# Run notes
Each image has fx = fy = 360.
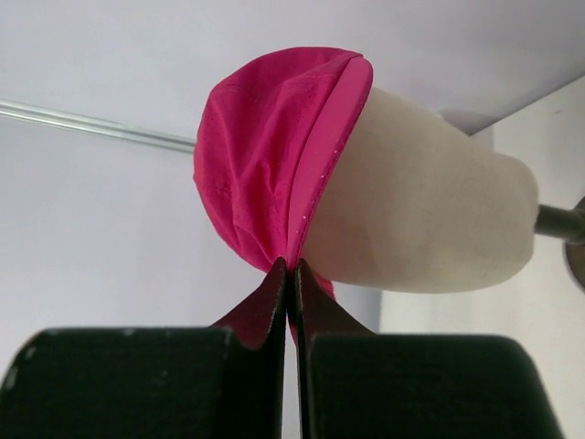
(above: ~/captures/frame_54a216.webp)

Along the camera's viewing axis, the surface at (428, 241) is 218 mm out.
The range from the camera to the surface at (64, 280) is 737 mm.
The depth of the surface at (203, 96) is 639 mm.
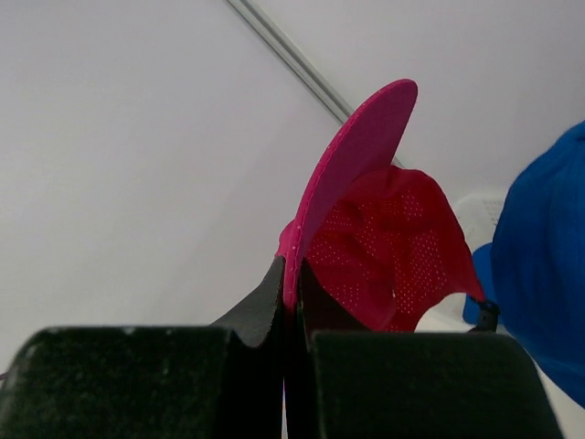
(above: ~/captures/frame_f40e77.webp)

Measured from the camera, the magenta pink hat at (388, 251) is 223 mm away.
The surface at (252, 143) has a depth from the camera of 682 mm.
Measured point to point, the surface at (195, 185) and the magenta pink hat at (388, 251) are 492 mm apart.
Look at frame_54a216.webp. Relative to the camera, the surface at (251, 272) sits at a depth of 855 mm.
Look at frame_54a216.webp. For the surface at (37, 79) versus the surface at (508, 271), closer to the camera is the surface at (508, 271).
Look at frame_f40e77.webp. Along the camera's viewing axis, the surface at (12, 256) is 535 mm out.
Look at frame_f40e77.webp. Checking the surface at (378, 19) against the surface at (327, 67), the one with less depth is the surface at (378, 19).
